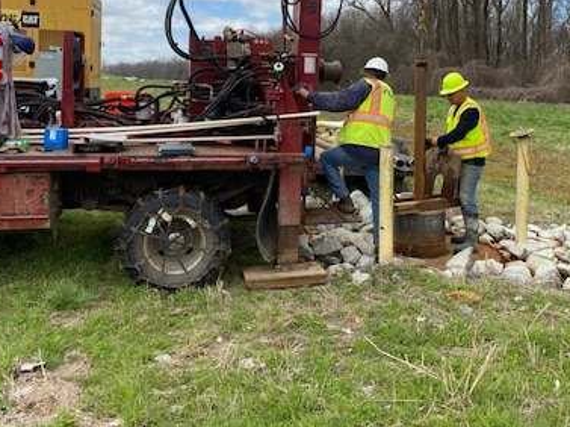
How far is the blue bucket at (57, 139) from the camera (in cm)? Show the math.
Edge pixels: (43, 139), (68, 139)
True size ≈ 20.5 cm
Apparent size = 68 - 43 = 25 px
Focal length ≈ 620 px
Distance from the camera = focal length × true size / apparent size = 620 × 20.5 / 25 = 508.4 cm
